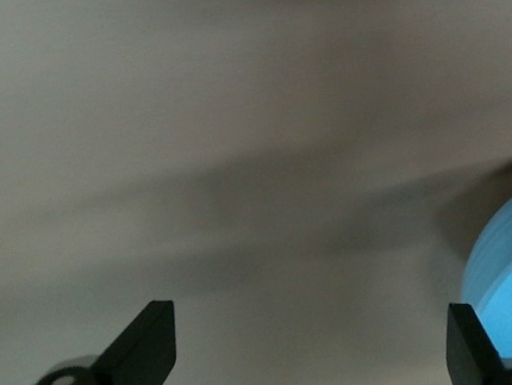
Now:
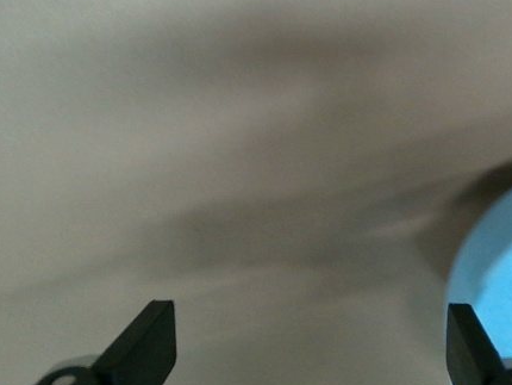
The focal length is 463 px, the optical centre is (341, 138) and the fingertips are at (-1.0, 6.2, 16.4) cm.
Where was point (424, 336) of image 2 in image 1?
[437, 302]
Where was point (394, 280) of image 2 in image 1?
[411, 246]
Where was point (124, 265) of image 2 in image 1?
[136, 215]
